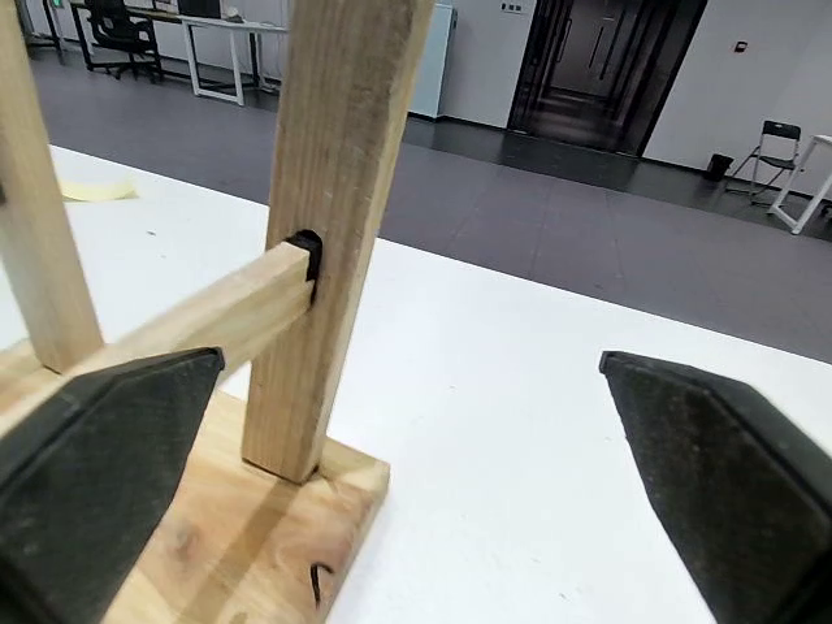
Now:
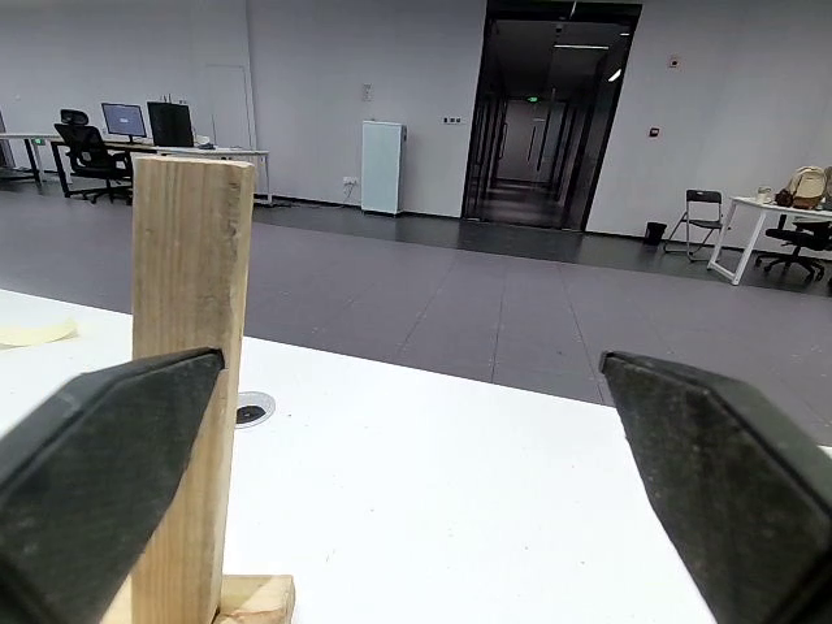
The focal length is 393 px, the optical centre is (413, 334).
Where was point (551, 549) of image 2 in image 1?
hidden
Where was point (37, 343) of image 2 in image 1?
[99, 200]
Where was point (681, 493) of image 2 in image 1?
on the gripper
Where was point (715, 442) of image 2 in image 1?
on the gripper
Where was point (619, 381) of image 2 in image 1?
on the gripper
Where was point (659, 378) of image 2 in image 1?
on the gripper
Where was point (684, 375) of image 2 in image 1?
on the gripper
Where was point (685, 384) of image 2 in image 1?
on the gripper
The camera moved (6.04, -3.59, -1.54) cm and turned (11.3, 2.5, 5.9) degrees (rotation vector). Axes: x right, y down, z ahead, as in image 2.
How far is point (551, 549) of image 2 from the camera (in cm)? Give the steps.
Same point in image 1: hidden, so can't triangulate
Estimated depth ~ 27.3 cm
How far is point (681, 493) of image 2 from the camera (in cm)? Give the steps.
Same point in image 1: it moves with the camera, so can't triangulate
Estimated depth ~ 6.9 cm
